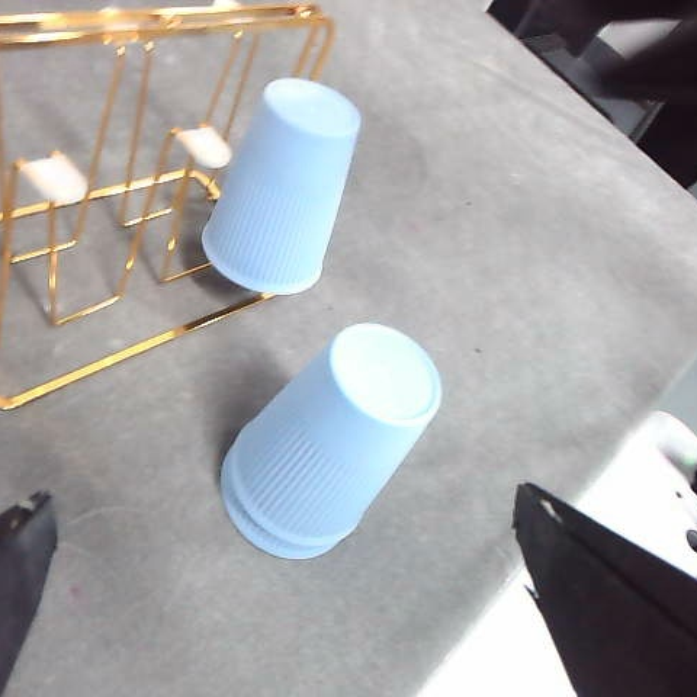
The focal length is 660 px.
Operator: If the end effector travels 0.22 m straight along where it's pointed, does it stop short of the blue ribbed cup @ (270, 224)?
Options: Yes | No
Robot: Yes
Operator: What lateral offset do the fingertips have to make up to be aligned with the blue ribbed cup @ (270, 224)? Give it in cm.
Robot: 1.0 cm to the left
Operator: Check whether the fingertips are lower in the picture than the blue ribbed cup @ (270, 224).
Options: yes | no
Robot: yes
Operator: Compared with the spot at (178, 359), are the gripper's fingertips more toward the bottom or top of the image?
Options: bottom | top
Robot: bottom
